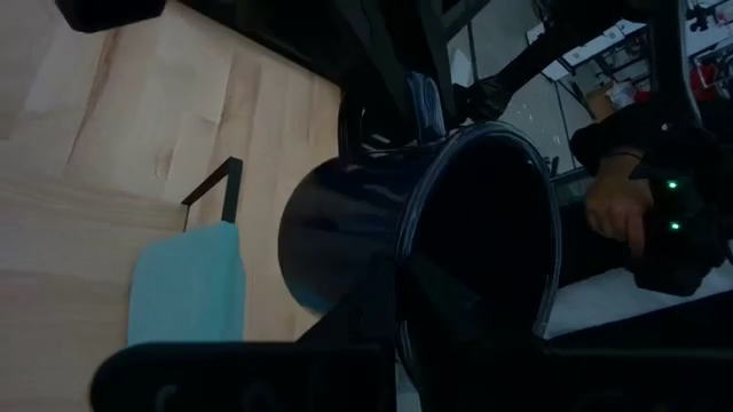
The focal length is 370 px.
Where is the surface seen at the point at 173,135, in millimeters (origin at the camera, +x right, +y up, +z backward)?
(-245, 93, -461)

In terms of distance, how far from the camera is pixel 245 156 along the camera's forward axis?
52.0 centimetres

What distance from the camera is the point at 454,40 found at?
3220 mm

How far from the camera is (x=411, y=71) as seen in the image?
150 millimetres

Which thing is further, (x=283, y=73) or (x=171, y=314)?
(x=283, y=73)

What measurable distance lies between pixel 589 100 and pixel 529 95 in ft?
3.728

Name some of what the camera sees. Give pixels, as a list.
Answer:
- mug [424,234]

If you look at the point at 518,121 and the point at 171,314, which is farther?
the point at 518,121

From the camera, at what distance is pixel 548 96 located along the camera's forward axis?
4.141 meters

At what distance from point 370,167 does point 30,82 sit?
1.454 feet

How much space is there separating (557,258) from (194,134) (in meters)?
0.463

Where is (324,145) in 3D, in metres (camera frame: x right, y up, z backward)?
(-0.075, 0.107, -0.623)

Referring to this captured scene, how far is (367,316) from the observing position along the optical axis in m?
0.067

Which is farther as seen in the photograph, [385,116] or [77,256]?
[77,256]

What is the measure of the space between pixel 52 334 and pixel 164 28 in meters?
0.403

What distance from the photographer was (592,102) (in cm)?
435.6

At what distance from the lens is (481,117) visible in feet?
2.454

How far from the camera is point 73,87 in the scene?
0.402m
